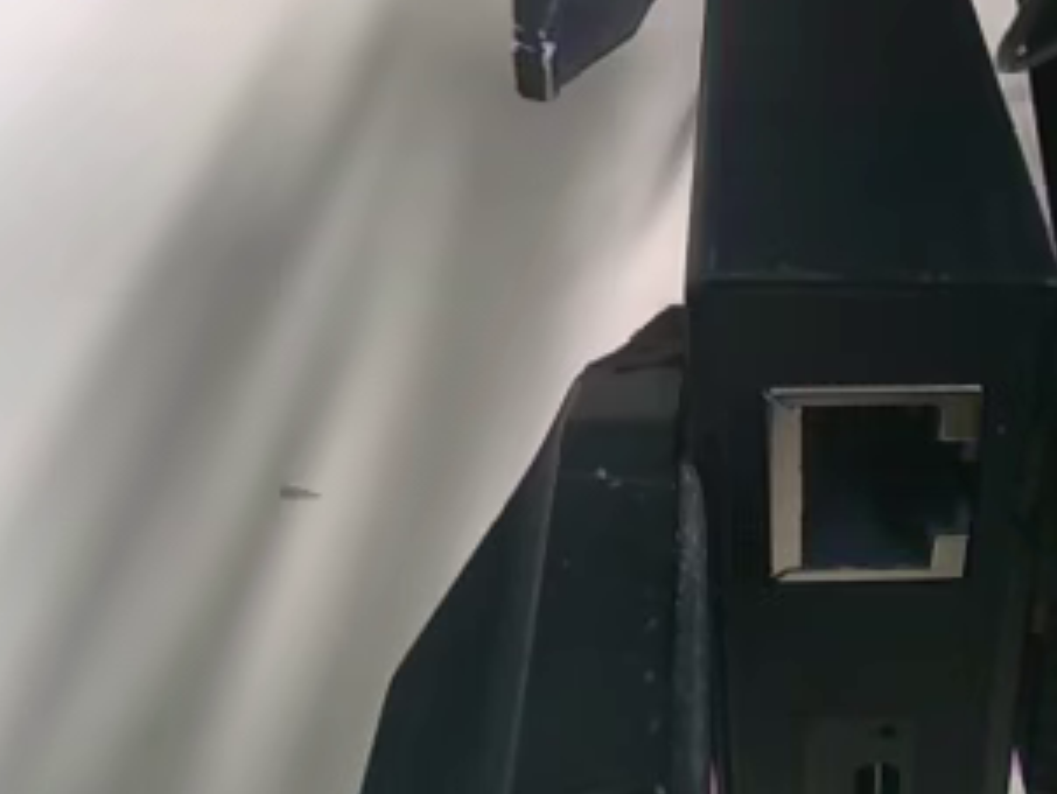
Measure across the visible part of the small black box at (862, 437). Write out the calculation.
True size ~ 2.0 cm
Opposite edges: (690, 434), (1036, 442)
Size in the image = sqrt((1036 - 690)**2 + (442 - 434)**2) = 346 px
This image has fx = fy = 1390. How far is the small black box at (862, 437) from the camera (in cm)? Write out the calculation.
Depth = focal length * true size / size in the image = 1390 * 2.0 / 346 = 8.0 cm
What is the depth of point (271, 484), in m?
0.247
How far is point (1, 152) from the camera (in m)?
0.272
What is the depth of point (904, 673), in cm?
8.5
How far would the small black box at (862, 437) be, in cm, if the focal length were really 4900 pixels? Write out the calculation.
Depth = focal length * true size / size in the image = 4900 * 2.0 / 346 = 28.3 cm
